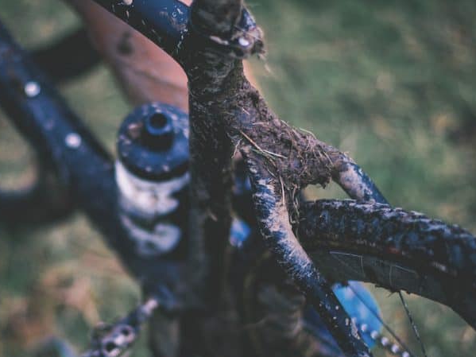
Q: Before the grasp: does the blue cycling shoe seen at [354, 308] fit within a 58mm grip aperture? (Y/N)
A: N
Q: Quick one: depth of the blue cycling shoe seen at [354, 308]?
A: Approx. 735mm
